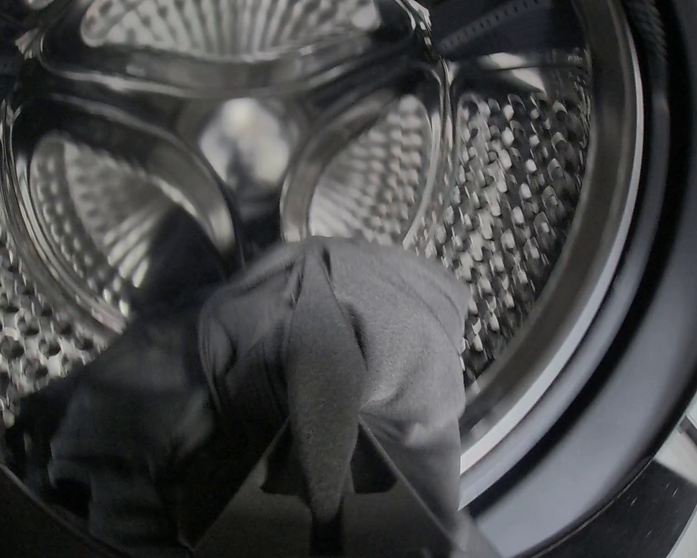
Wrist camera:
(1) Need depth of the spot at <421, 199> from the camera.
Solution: ~12.2 in
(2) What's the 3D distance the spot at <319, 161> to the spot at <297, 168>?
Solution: ~0.8 in
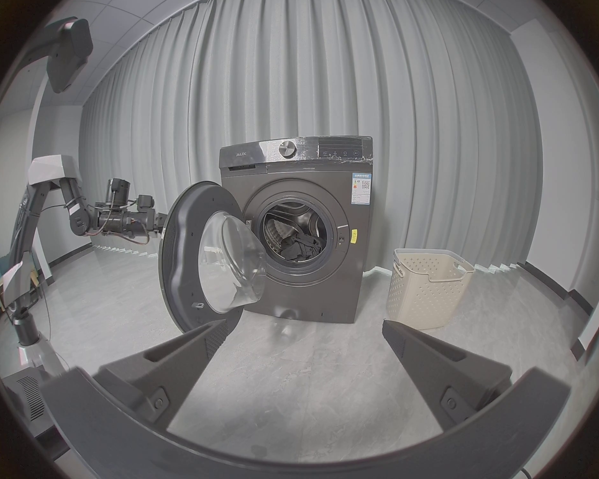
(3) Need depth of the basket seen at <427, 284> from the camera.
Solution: ~23.0 in
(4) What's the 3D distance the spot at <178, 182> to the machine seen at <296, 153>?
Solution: ~49.3 in
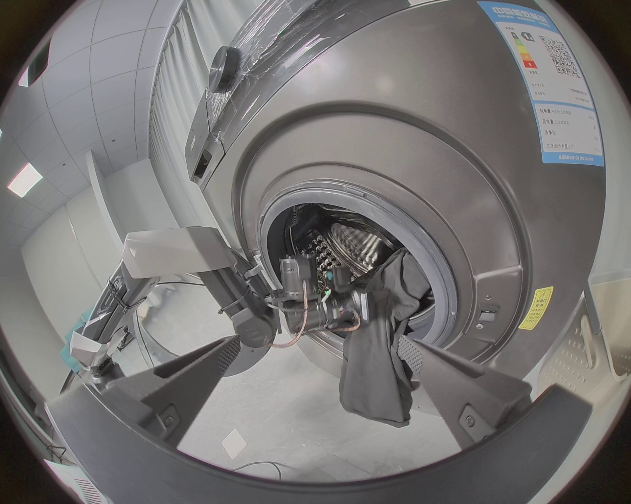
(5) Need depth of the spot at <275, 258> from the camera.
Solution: ~13.0 in
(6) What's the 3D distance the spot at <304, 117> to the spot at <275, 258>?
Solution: ~9.9 in
